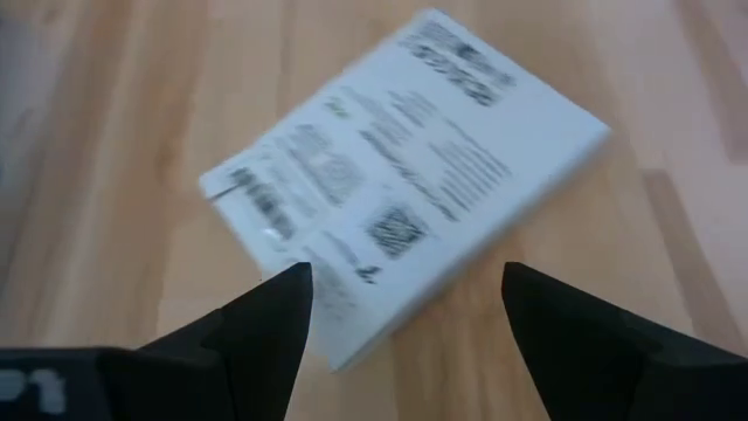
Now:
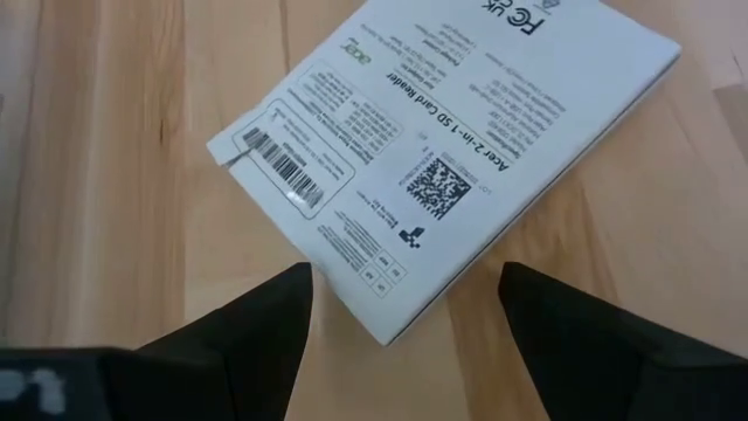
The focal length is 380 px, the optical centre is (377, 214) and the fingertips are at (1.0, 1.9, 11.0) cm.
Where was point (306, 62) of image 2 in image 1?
[294, 114]
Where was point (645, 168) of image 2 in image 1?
[578, 235]
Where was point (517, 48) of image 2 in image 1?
[474, 117]
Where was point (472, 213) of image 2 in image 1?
[423, 257]
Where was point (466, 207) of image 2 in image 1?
[418, 251]
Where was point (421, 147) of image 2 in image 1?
[383, 196]
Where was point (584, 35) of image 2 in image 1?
[531, 112]
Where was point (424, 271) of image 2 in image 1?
[377, 305]
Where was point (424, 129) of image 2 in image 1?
[388, 180]
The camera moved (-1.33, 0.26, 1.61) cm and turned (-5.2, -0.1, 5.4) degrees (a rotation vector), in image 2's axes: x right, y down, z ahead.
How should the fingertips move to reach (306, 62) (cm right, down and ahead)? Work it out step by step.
Match in image 1: (294, 114)
Lens distortion: small
Without the rotation = (294, 114) rotated by (5.2, 0.1, -5.4) degrees = (281, 85)
Shift in x = 281 - 306 = -25 px
Pixels from centre = 281 - 377 = -96 px
Depth = (focal length * move right - pixels from centre * move ahead) / shift = (380 * (-1.33) - (-96) * 1.61) / (-25) = (-505.4 - (-154.56)) / (-25) = -350.84 / (-25) = 14.0 cm
Right of the camera = (x - centre x) * depth / focal length = (306 - 377) * 14.0 / 380 = -2.6 cm
Down from the camera = (y - centre y) * depth / focal length = (62 - 214) * 14.0 / 380 = -5.6 cm
Offset = (right, down, depth) - fingertips = (-2.6, -5.6, 14.0) - (1.0, 1.9, 11.0) = (-3.6, -7.5, 3.0) cm
Would the fingertips close on that exact spot? no
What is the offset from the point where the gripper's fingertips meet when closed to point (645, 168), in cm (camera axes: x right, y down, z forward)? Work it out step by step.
Match in image 1: (578, 235)
Lens distortion: small
Without the rotation = (578, 235) rotated by (5.2, 0.1, -5.4) degrees = (579, 181)
Shift in x = 579 - 645 = -66 px
Pixels from centre = 579 - 377 = 202 px
Depth = (focal length * move right - pixels from centre * move ahead) / shift = (380 * (-1.33) - 202 * 1.61) / (-66) = (-505.4 - 325.22) / (-66) = -830.62 / (-66) = 12.6 cm
Right of the camera = (x - centre x) * depth / focal length = (645 - 377) * 12.6 / 380 = 8.9 cm
Down from the camera = (y - centre y) * depth / focal length = (168 - 214) * 12.6 / 380 = -1.5 cm
Offset = (right, down, depth) - fingertips = (8.9, -1.5, 12.6) - (1.0, 1.9, 11.0) = (7.9, -3.4, 1.6) cm
Would the fingertips close on that exact spot? no
